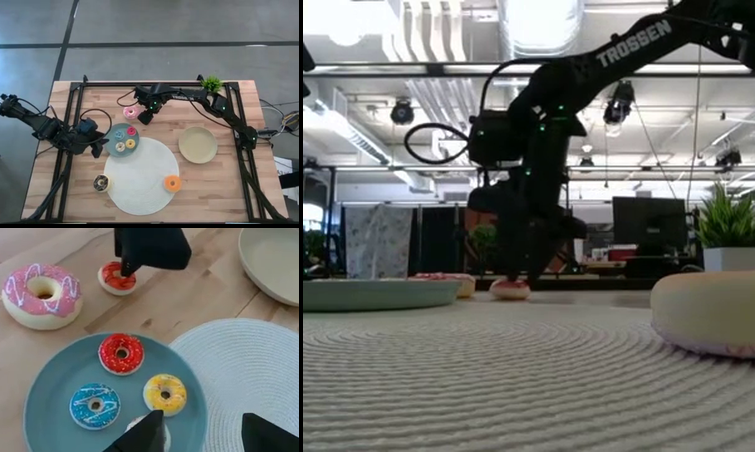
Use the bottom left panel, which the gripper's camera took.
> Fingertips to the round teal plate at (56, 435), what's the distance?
The gap is 218 mm.
